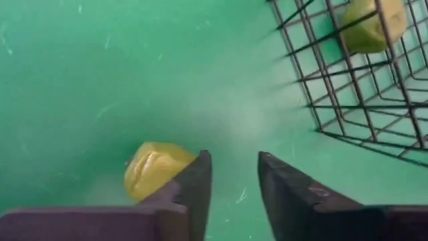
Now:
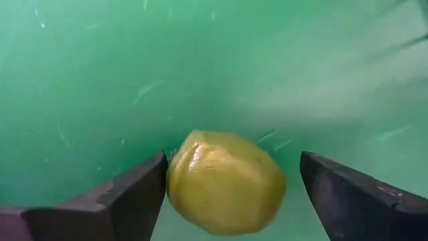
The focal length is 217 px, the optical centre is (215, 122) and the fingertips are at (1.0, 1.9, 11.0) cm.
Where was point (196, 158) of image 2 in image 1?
[149, 162]
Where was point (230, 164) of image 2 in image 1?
[172, 165]
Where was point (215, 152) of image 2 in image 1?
[162, 157]
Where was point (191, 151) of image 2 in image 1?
[145, 157]
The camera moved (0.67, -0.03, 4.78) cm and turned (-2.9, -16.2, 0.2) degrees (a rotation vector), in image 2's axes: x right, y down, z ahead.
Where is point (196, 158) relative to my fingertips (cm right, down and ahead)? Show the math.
Match in image 1: (149, 162)
Lens distortion: small
With the camera's turn undone = (149, 162) rotated by (2.9, 16.2, -0.2) degrees = (213, 149)
Shift in x = 213 - 196 = 17 px
Pixels from centre = 213 - 215 = -2 px
Depth = (focal length · move right - pixels from centre · move ahead) / shift = (217 · 0.67 - (-2) · 4.78) / 17 = (145.39 - (-9.56)) / 17 = 154.95 / 17 = 9.1 cm
Right of the camera = (x - centre x) · depth / focal length = (196 - 215) · 9.1 / 217 = -0.8 cm
Down from the camera = (y - centre y) · depth / focal length = (158 - 122) · 9.1 / 217 = 1.5 cm
Offset = (right, down, depth) - fingertips = (-0.8, 1.5, 9.1) - (1.0, 1.9, 11.0) = (-1.8, -0.4, -1.9) cm
Is that point where the fingertips would close? maybe
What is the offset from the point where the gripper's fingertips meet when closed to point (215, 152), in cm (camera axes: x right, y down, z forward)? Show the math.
Match in image 1: (162, 157)
Lens distortion: small
With the camera's turn undone = (162, 157) rotated by (2.9, 16.2, -0.2) degrees = (225, 145)
Shift in x = 225 - 215 = 10 px
Pixels from centre = 225 - 215 = 10 px
Depth = (focal length · move right - pixels from centre · move ahead) / shift = (217 · 0.67 - 10 · 4.78) / 10 = (145.39 - 47.8) / 10 = 97.59 / 10 = 9.8 cm
Right of the camera = (x - centre x) · depth / focal length = (215 - 215) · 9.8 / 217 = 0.0 cm
Down from the camera = (y - centre y) · depth / focal length = (152 - 122) · 9.8 / 217 = 1.4 cm
Offset = (right, down, depth) - fingertips = (0.0, 1.4, 9.8) - (1.0, 1.9, 11.0) = (-1.0, -0.5, -1.2) cm
Is that point where the fingertips would close? yes
